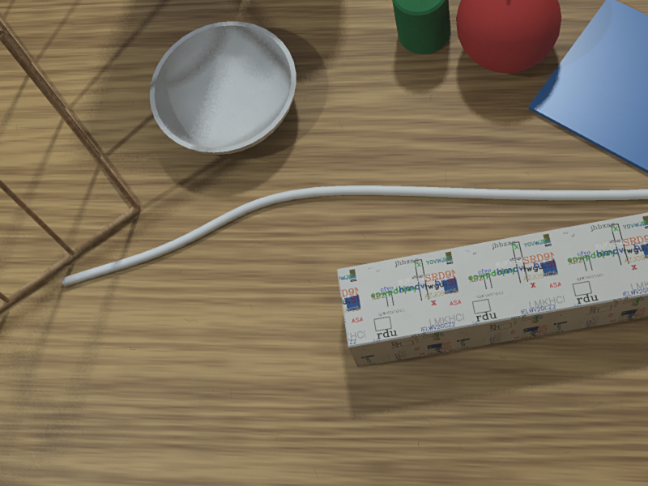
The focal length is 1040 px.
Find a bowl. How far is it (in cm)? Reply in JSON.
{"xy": [223, 87], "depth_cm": 66.5}
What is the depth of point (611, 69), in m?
0.628
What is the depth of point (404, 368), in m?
0.582
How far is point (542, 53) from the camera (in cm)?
61.0
